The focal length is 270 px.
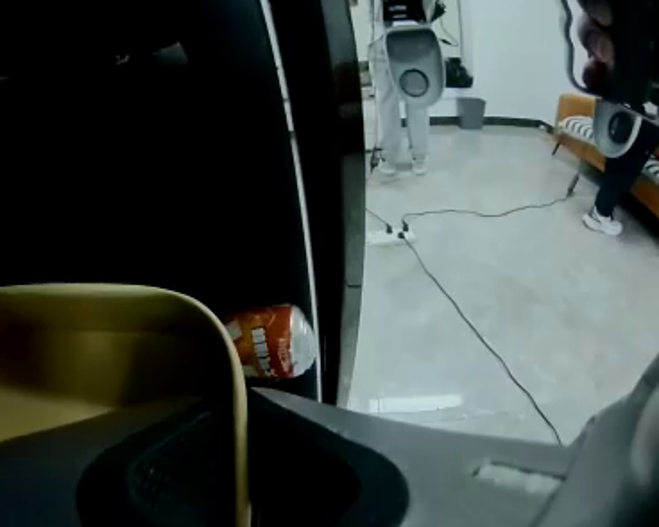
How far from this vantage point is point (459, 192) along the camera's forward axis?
1804 mm

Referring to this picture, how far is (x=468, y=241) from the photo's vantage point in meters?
1.447

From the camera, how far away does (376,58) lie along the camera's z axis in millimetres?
1475

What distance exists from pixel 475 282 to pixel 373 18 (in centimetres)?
148.2

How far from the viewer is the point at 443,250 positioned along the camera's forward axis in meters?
1.398

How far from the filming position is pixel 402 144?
1901mm

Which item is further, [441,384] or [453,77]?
[453,77]

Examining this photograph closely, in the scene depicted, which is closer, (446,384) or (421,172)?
(446,384)

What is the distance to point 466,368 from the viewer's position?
0.950 metres

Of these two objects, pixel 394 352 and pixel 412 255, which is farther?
pixel 412 255

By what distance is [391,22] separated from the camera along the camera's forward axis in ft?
4.245

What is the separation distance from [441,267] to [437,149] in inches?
58.89

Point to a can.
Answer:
[273, 339]

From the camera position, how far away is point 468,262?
133.1 cm

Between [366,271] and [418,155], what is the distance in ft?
3.703

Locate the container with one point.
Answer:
[49,366]

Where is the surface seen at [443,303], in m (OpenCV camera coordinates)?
(0.474, 0.164, 1.158)

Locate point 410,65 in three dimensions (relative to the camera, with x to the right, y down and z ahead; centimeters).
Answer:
(55.0, -113.3, 144.1)

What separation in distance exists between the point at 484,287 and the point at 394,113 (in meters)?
1.204
